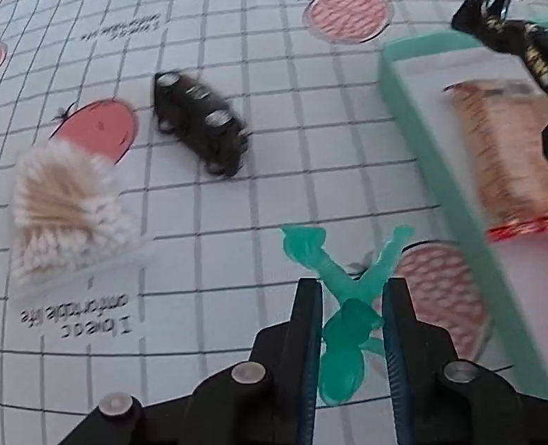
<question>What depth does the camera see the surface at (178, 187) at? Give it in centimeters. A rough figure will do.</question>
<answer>23 cm from the camera.</answer>
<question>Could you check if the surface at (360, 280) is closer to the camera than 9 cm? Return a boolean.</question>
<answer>false</answer>
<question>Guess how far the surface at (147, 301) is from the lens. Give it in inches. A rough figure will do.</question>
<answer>The camera is 8 in from the surface at (147, 301).</answer>
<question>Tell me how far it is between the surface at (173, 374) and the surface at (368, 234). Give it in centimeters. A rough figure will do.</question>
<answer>Just about 11 cm.</answer>
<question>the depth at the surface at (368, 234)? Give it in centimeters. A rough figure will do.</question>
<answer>Depth: 21 cm.</answer>
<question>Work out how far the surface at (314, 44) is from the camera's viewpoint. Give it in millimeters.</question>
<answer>I'd estimate 266 mm.</answer>
